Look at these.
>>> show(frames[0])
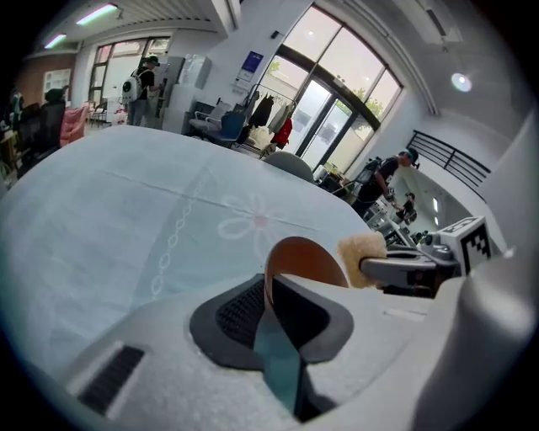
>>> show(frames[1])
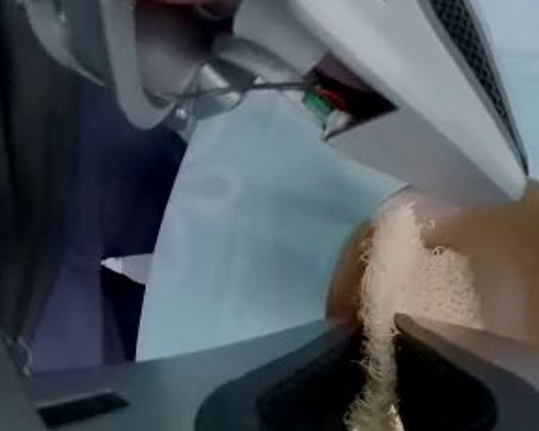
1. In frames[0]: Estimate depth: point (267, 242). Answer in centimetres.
20 cm
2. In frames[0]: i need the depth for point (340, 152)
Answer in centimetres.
331 cm
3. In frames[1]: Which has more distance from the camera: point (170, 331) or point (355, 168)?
Point (170, 331)
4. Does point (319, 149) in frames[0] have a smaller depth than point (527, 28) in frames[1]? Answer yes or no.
No
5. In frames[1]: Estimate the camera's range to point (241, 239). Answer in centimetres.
20 cm
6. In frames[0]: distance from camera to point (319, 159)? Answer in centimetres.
344 cm
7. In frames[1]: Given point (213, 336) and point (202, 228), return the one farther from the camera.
Point (202, 228)
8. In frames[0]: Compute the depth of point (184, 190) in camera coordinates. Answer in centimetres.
20 cm
